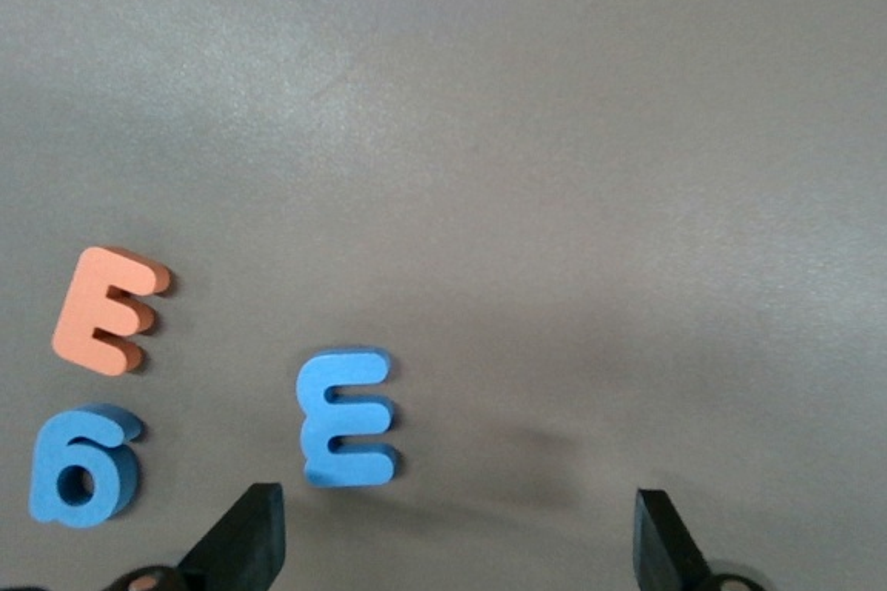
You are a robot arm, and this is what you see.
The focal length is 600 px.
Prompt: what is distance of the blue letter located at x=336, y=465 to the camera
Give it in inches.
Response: It's roughly 6.3 inches from the lens.

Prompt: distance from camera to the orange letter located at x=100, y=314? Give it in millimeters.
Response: Maybe 156 millimeters.

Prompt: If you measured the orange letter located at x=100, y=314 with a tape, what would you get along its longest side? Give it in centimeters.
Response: I'd put the orange letter located at x=100, y=314 at 3.3 centimeters.

